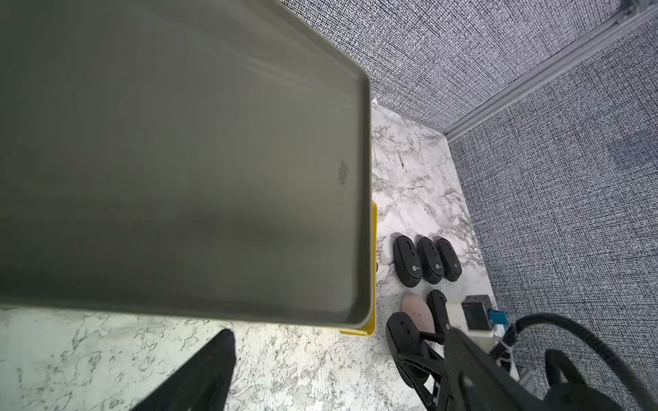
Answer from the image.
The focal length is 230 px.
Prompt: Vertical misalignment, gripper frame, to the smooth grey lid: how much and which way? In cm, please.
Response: 7.1 cm up

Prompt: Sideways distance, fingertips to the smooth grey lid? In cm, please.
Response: 7.3 cm left

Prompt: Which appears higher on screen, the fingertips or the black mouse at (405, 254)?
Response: the black mouse at (405, 254)

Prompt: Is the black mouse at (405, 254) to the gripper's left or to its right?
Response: right

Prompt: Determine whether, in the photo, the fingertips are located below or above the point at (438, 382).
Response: above

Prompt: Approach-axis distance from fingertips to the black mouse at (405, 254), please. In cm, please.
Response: 30.2 cm

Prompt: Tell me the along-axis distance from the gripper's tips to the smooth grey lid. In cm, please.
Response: 5.5 cm

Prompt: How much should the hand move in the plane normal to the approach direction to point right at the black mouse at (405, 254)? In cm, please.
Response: 14.1 cm right and 19.3 cm down

